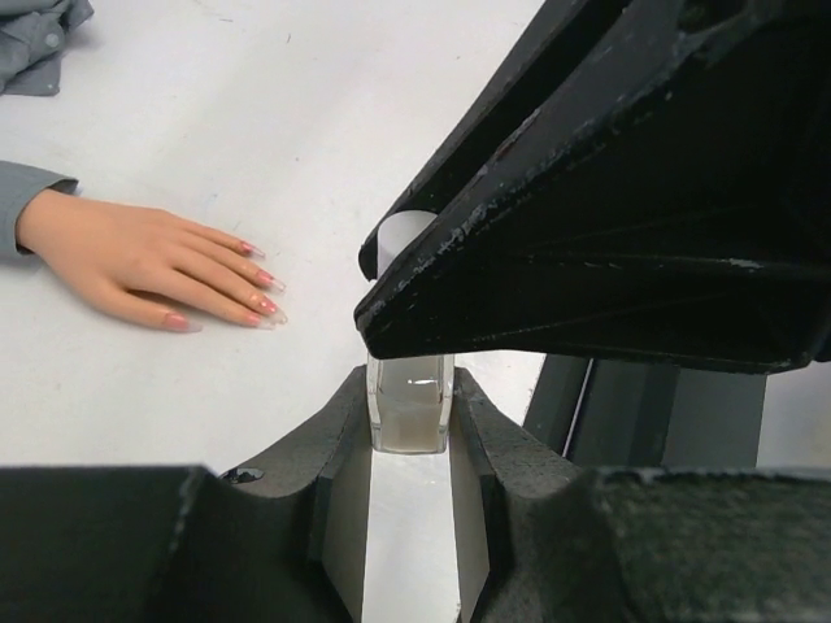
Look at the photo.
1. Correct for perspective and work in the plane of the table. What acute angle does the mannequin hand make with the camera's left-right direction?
11°
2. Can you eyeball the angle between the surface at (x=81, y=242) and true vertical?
76°
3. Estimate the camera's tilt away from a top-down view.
27°
